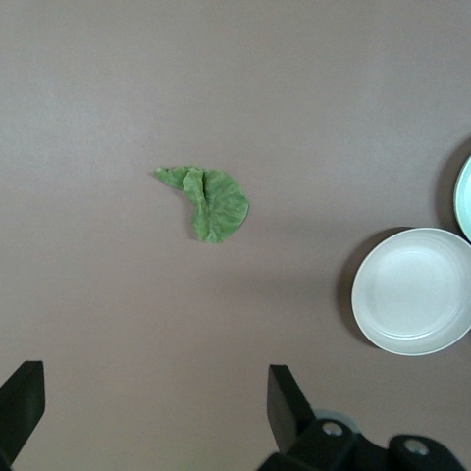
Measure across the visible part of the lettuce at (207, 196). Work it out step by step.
Physical size ≈ 12.1 cm
Edge pixels: (186, 165), (232, 233)
Apparent size = √((232 - 186)² + (233 - 165)²) = 82 px
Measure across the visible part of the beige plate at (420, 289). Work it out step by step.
Physical size ≈ 19.9 cm
Edge pixels: (419, 228), (419, 355)
Apparent size = 355 - 228 = 127 px
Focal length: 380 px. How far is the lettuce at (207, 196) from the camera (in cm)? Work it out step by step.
Depth = focal length × physical size / apparent size = 380 × 12.1 / 82 = 56.1 cm
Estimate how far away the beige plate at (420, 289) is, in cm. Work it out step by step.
Depth = focal length × physical size / apparent size = 380 × 19.9 / 127 = 59.5 cm
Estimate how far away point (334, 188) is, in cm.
56.2
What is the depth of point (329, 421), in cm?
10.9
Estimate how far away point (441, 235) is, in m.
0.55
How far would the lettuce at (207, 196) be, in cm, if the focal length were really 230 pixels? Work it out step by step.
Depth = focal length × physical size / apparent size = 230 × 12.1 / 82 = 33.9 cm
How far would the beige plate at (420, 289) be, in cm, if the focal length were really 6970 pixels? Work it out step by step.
Depth = focal length × physical size / apparent size = 6970 × 19.9 / 127 = 1092.1 cm
